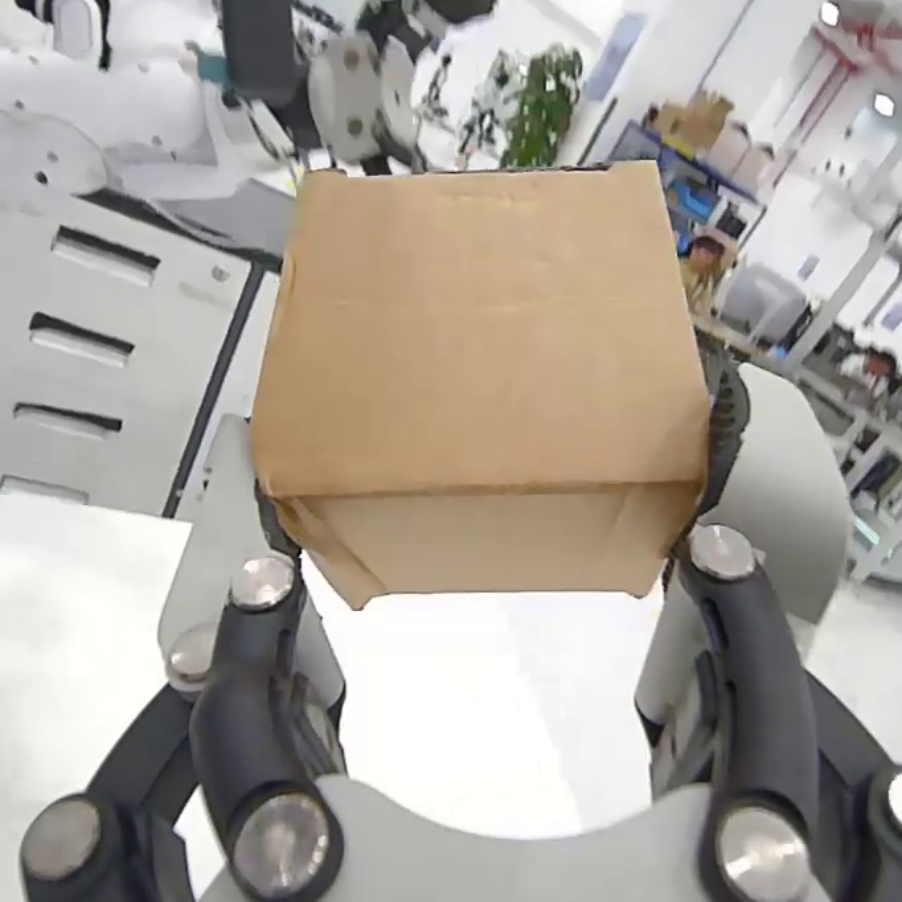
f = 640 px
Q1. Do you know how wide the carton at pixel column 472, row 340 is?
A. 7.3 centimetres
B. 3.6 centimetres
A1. A

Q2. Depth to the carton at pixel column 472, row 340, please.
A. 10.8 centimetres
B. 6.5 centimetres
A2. A

